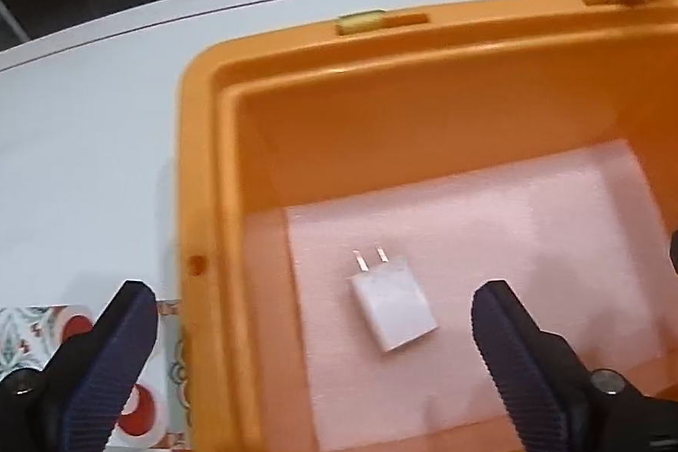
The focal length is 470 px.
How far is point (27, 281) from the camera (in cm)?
31.0
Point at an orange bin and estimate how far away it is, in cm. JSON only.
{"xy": [359, 121], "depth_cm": 22.8}
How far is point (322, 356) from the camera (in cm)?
25.6
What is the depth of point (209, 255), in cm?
15.1
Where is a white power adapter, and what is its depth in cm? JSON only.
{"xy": [394, 303], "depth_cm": 24.2}
